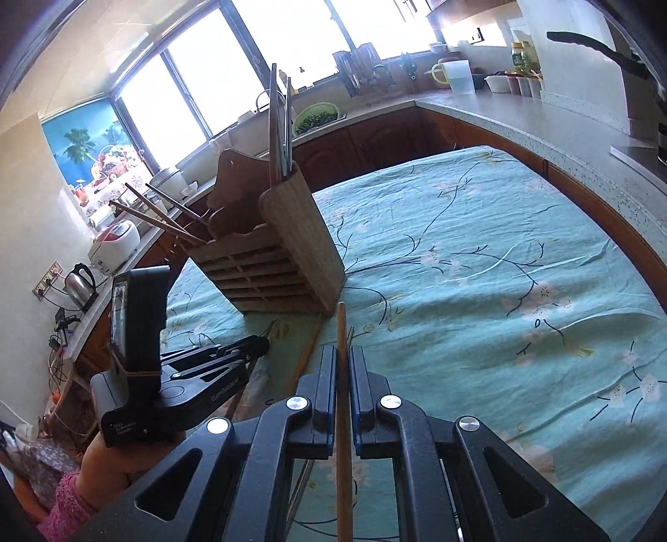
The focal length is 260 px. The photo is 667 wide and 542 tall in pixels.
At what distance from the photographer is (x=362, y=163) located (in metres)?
1.172

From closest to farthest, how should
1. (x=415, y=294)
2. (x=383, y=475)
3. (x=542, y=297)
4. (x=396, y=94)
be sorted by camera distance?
(x=383, y=475) < (x=542, y=297) < (x=415, y=294) < (x=396, y=94)

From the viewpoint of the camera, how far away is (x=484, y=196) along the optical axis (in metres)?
0.298

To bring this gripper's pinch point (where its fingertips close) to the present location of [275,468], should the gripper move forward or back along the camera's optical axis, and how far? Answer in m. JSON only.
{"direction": "back", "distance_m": 0.083}

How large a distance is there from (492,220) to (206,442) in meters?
0.324

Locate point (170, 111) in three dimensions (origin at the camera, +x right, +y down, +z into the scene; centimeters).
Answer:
(-142.3, -147.3, 144.1)

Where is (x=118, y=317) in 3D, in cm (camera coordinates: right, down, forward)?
(-14.5, 2.1, 12.1)

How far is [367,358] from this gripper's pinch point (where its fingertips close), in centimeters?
8.5

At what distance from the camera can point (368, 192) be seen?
42.8 cm

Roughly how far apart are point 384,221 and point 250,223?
7.44 inches

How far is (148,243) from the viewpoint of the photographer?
1033 mm

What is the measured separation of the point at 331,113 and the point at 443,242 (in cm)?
132.9

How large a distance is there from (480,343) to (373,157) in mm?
1188

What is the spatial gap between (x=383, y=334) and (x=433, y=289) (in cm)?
6.4

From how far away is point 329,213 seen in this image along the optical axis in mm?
426

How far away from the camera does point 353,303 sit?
26.0cm

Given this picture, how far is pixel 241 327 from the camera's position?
12.00 inches

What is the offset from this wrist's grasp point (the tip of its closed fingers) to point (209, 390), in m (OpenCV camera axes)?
(-0.086, 0.032, 0.014)

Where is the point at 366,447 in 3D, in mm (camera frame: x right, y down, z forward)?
(8, 45, 61)

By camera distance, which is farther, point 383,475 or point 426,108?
point 426,108

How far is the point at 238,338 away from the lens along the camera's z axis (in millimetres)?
291

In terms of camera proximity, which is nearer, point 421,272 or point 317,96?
point 421,272

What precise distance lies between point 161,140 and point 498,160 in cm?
249.1

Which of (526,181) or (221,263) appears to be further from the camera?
(526,181)

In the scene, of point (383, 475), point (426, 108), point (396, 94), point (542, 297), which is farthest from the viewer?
point (396, 94)

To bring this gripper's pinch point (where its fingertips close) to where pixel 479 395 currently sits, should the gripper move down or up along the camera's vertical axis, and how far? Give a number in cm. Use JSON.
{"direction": "down", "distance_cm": 3.9}

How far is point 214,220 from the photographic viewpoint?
21.5cm
